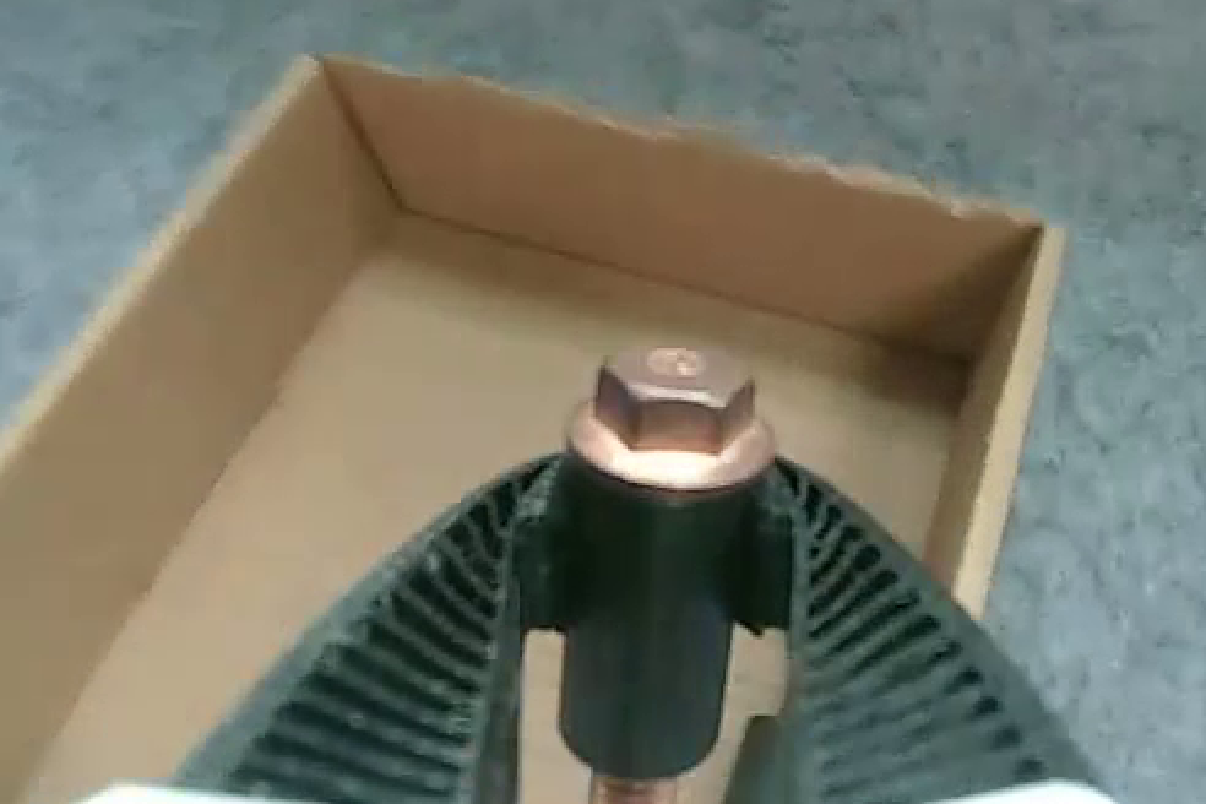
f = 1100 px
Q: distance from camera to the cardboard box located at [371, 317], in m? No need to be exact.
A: 0.25 meters.
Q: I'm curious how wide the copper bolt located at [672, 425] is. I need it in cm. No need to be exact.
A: 2 centimeters or so.
